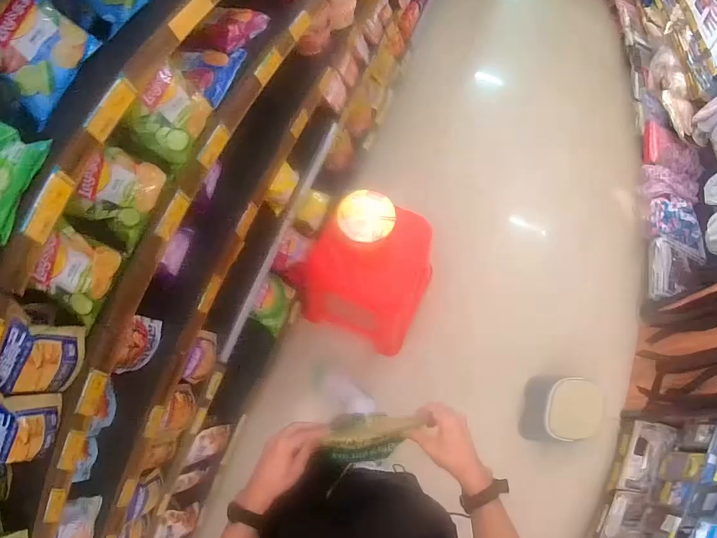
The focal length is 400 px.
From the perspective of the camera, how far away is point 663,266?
1375mm

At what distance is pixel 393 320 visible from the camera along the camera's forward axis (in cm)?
119.7

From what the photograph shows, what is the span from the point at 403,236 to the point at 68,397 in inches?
33.90

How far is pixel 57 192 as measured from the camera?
1.182ft

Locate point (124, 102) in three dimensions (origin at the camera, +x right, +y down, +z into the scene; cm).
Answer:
(-30.0, -21.6, 41.3)

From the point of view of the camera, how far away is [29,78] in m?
0.315

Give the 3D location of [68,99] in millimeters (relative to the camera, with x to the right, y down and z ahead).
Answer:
(-594, -352, 599)

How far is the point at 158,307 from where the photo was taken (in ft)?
2.662

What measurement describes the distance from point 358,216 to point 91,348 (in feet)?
2.250

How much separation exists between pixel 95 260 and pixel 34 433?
0.963 feet

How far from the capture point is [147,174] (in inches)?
22.23

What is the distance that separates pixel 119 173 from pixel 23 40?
27.2 centimetres

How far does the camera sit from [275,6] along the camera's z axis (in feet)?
2.470

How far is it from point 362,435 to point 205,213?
626 millimetres

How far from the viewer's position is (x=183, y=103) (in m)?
0.565

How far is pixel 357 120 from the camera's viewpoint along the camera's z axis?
60.14 inches

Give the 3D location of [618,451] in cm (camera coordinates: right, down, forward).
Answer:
(110.9, 76.5, 126.7)
